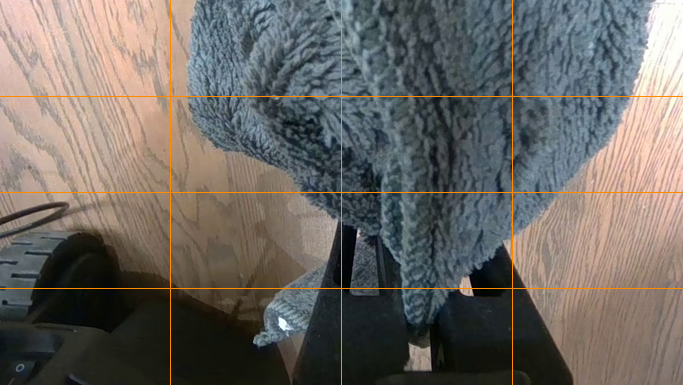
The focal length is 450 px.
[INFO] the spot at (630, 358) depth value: 58 cm.
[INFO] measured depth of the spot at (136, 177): 50 cm.
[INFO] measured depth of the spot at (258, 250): 53 cm.
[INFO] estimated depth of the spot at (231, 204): 50 cm.
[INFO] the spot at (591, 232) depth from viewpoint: 48 cm.
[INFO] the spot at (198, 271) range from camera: 55 cm.
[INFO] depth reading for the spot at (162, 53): 43 cm.
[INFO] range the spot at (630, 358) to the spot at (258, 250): 50 cm.
